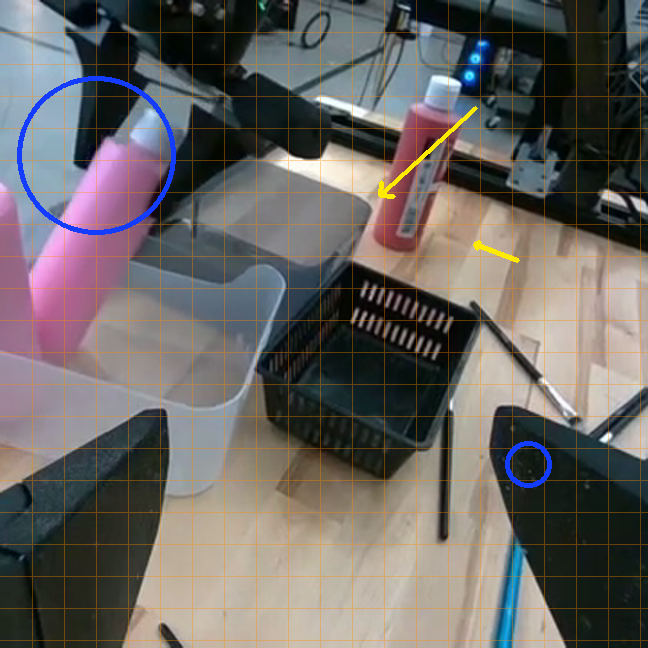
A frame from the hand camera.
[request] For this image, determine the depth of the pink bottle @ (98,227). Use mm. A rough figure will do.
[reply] about 343 mm
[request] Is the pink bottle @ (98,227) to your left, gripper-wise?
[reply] yes
